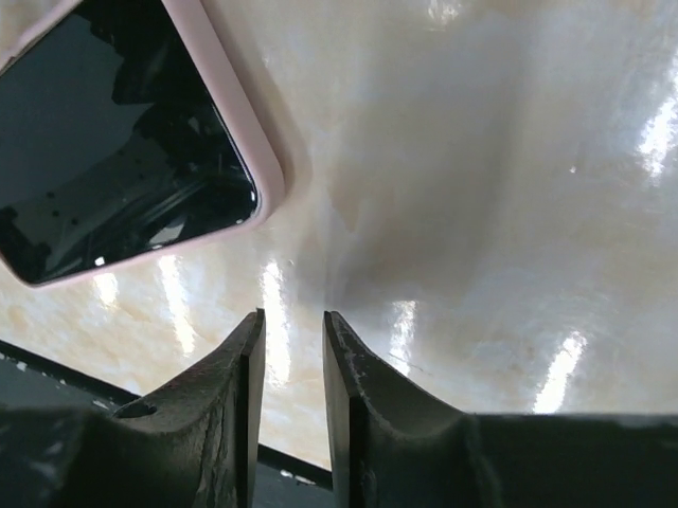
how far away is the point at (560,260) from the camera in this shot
119 mm
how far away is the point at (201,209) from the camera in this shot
134 mm
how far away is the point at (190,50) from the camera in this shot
110 mm
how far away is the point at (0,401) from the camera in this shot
323 mm
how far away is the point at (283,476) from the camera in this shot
223 mm
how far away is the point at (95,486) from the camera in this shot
35 mm
